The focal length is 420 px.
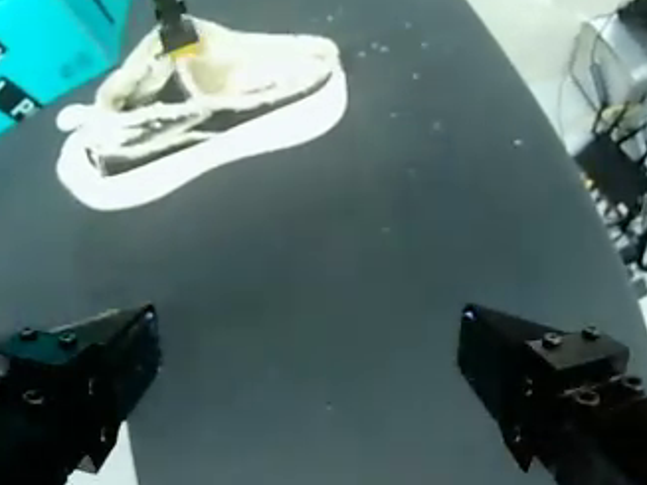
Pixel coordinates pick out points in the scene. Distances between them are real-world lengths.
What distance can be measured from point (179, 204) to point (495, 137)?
0.259 meters

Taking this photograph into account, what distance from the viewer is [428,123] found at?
0.308 meters

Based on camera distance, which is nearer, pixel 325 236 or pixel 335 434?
pixel 335 434

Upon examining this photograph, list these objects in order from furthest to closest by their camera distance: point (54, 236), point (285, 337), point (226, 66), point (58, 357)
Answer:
point (54, 236) > point (226, 66) > point (285, 337) > point (58, 357)

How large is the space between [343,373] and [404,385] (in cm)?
4.0

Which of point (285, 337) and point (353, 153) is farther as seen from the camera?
point (353, 153)

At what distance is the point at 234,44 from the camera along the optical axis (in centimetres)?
30.0

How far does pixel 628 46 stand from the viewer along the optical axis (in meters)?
0.728

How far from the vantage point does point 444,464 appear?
22.9cm

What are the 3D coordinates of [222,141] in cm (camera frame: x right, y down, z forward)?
(-7.8, -7.7, 31.1)

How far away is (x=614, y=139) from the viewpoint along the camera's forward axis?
2.838 feet

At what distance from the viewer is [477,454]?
226 millimetres

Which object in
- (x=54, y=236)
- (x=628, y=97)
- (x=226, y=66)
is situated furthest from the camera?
(x=628, y=97)

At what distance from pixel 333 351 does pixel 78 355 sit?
21.1 centimetres

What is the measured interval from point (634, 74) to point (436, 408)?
929 millimetres

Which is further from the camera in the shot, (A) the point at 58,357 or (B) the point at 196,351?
(B) the point at 196,351

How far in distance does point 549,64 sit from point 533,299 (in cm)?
119.1

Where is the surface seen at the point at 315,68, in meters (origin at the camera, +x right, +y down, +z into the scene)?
(-0.005, -0.132, 0.299)

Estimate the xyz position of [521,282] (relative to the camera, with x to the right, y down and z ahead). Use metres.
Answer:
(0.130, 0.030, 0.255)

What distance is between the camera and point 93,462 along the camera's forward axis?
0.066 m

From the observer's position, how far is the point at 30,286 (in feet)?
1.126

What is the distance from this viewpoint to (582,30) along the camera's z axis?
0.818 meters

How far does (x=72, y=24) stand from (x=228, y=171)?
10.13 inches
